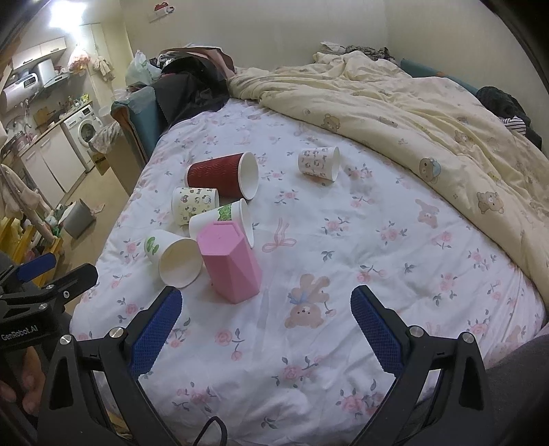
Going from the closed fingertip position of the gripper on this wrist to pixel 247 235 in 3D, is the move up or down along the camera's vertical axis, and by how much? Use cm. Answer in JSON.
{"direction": "up", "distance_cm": 2.6}

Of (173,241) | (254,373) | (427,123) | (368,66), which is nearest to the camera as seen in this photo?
(254,373)

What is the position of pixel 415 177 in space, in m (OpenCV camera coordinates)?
(0.315, -0.106, 0.358)

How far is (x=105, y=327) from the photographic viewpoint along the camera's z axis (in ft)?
0.715

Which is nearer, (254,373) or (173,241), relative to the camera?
(254,373)

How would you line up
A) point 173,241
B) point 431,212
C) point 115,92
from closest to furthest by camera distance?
1. point 173,241
2. point 431,212
3. point 115,92

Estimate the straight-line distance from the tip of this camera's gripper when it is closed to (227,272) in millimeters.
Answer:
98

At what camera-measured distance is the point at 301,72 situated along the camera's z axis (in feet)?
3.262

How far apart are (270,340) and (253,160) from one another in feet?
1.000

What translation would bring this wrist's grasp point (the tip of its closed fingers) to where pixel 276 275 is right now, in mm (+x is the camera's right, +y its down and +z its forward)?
(12, 27, 151)

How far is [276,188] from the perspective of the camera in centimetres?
40.5

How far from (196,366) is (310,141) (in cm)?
54.3

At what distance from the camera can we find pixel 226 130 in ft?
1.989

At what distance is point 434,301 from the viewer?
0.203 metres

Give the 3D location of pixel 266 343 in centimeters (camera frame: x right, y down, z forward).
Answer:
(0.0, 13.0, 21.4)

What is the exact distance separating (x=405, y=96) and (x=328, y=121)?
17.23 inches

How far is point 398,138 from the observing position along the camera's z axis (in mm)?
367

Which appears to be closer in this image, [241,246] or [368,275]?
[241,246]

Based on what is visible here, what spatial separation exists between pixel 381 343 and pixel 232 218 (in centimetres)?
23.5

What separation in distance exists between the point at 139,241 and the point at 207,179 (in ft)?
0.578

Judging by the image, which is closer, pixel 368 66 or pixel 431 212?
pixel 431 212

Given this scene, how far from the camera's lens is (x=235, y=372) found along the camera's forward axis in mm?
186

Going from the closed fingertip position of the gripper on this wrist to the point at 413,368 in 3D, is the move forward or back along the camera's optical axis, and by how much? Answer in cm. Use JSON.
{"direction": "back", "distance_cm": 8.5}

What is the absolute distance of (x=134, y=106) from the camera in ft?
1.531

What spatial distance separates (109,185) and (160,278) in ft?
5.955

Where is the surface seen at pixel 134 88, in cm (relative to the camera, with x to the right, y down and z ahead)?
(-62.1, -66.0, 68.9)

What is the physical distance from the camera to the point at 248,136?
56.6cm
